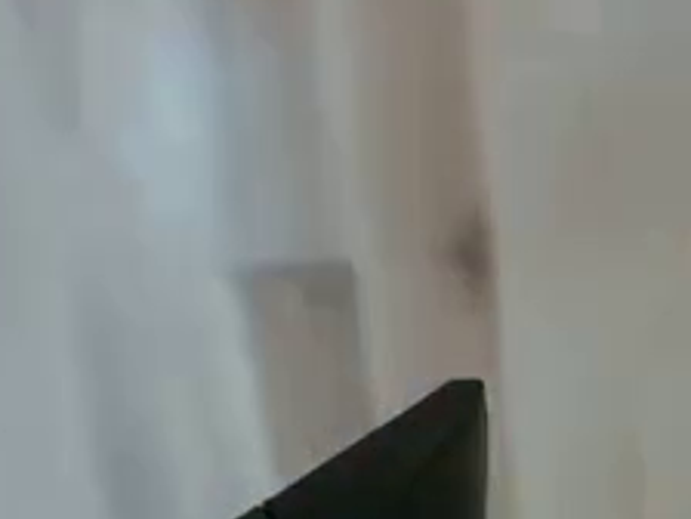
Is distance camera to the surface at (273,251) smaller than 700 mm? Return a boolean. true
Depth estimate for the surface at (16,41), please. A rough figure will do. 329 mm
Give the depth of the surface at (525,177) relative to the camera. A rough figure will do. 321 mm
